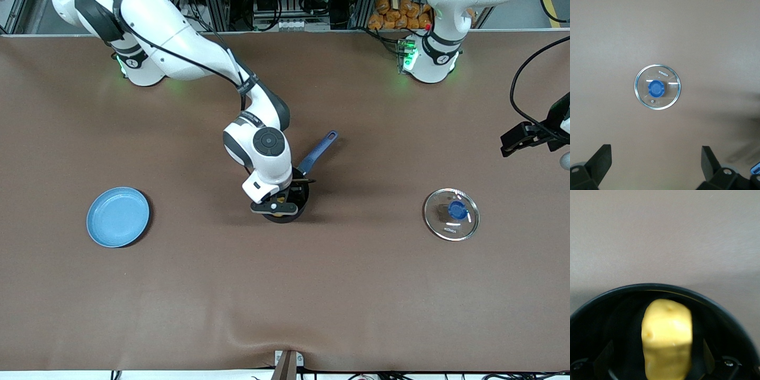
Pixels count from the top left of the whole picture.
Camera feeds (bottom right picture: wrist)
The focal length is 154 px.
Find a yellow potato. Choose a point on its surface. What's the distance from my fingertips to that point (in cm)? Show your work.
Where the fingertips would meet: at (658, 341), depth ~ 16.4 cm
Yellow potato: at (667, 338), depth ~ 14.4 cm
Ahead = object depth - fingertip depth = 14.4 - 16.4 = -2.0 cm
Right of the fingertips ~ 0.9 cm
Down from the fingertips ~ -1.0 cm
Total distance = sqrt(ahead**2 + right**2 + down**2) = sqrt((-2.0)**2 + 0.9**2 + (-1.0)**2) = 2.4 cm
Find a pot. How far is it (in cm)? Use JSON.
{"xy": [593, 309], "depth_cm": 16.2}
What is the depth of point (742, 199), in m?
0.187
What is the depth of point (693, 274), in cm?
19.3
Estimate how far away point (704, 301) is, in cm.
17.8
